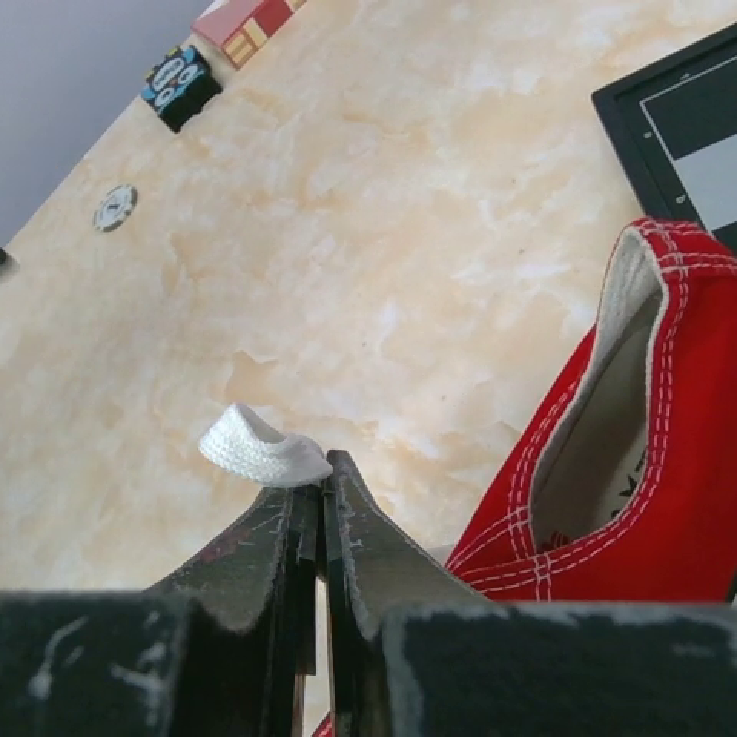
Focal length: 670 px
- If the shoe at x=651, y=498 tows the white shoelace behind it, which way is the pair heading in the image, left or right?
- right
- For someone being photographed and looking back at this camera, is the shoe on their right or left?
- left
